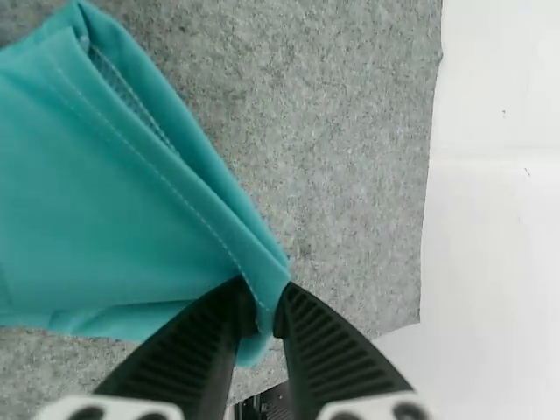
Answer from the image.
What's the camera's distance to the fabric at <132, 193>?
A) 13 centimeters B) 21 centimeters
A
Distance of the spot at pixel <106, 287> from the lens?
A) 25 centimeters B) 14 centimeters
B
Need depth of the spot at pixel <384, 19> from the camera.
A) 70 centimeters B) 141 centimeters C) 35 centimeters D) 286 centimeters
C
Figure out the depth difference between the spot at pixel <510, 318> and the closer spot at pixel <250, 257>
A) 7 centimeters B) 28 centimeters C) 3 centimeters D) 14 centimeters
B
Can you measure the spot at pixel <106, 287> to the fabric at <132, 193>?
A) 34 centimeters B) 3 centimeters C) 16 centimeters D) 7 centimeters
B
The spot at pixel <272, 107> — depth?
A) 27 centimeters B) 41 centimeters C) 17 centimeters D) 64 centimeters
A
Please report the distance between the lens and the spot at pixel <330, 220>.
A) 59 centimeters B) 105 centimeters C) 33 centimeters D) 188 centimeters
C
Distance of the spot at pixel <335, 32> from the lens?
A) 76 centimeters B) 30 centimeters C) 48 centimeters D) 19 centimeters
B
